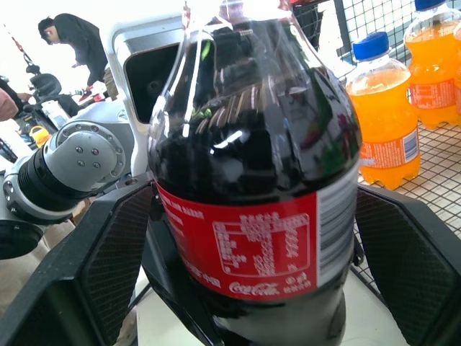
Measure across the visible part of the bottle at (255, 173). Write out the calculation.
Real size ≈ 5.0 cm
Edges: (154, 173), (357, 173)
Size in the image = 357 − 154 = 203 px
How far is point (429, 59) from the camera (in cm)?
32.4
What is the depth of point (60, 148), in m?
0.204
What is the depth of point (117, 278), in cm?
6.6
